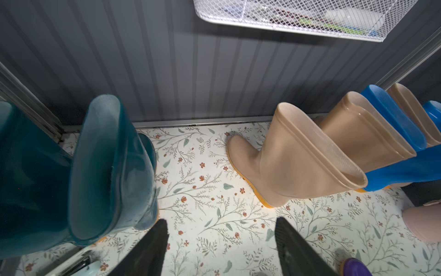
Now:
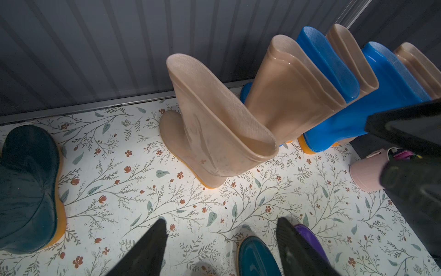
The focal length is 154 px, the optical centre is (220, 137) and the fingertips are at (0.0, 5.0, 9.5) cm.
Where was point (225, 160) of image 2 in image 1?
[310, 183]
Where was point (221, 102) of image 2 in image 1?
[314, 139]
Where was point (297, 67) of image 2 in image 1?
[366, 117]
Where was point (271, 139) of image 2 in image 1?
[359, 173]
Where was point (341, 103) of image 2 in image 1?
[411, 152]
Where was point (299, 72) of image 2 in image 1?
[369, 122]
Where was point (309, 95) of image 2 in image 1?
[378, 142]
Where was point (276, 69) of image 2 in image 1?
[347, 116]
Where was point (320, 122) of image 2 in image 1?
[387, 164]
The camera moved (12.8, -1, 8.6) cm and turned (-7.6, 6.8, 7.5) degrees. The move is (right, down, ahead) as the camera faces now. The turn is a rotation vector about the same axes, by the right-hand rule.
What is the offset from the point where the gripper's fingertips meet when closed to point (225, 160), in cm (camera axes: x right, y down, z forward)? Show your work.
Same point in image 1: (310, 183)
Lens distortion: small
With the camera's turn undone = (310, 183) rotated by (7.6, -6.8, -7.5) degrees = (289, 150)
Disparity in x = 289 - 225 = 64 px
Pixels from centre = 289 - 220 = 69 px
Depth = (focal length * move right - pixels from centre * move ahead) / disparity = (154 * 12.8 - 69 * 8.6) / 64 = (1971.2 - 593.4) / 64 = 1377.8 / 64 = 21.5 cm
Right of the camera ≈ 0.7 cm
Down from the camera ≈ 3.0 cm
Offset = (right, down, depth) - fingertips = (0.7, 3.0, 21.5) - (0.0, 5.0, 9.5) = (0.7, -2.0, 12.0) cm
Would closing now pinch that exact spot? no
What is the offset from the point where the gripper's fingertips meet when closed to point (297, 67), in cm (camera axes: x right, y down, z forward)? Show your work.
Same point in image 1: (366, 117)
Lens distortion: small
With the camera's turn undone = (366, 117) rotated by (7.6, -6.8, -7.5) degrees = (334, 82)
Disparity in x = 334 - 297 = 37 px
Pixels from centre = 334 - 220 = 114 px
Depth = (focal length * move right - pixels from centre * move ahead) / disparity = (154 * 12.8 - 114 * 8.6) / 37 = (1971.2 - 980.4) / 37 = 990.8 / 37 = 26.8 cm
Right of the camera ≈ 13.3 cm
Down from the camera ≈ -11.5 cm
Offset = (right, down, depth) - fingertips = (13.3, -11.5, 26.8) - (0.0, 5.0, 9.5) = (13.3, -16.5, 17.3) cm
Would closing now pinch that exact spot? no
